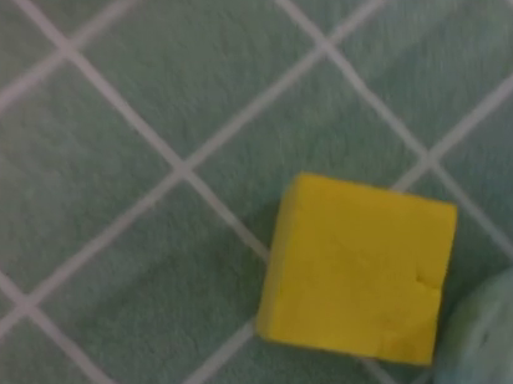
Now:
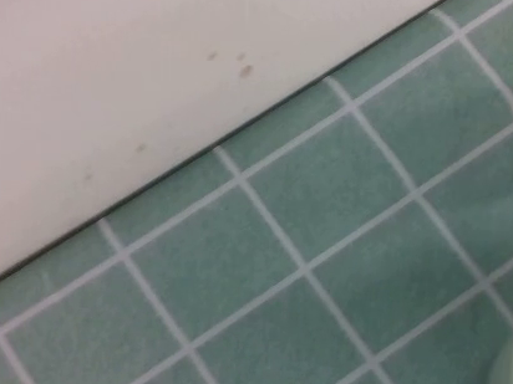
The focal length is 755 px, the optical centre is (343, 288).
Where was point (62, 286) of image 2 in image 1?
out of view
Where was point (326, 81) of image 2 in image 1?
out of view
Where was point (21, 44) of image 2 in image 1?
out of view
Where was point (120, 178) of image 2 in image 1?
out of view
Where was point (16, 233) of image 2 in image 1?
out of view
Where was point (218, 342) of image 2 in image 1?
out of view
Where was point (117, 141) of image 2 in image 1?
out of view
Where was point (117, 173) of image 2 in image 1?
out of view
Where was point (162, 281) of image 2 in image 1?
out of view
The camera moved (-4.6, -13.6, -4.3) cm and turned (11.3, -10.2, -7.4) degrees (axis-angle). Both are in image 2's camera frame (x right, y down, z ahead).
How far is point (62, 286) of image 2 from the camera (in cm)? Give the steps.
In image 1: out of view, so can't triangulate
Depth ≈ 27.7 cm
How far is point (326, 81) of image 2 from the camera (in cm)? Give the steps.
In image 1: out of view, so can't triangulate
Depth ≈ 30.1 cm
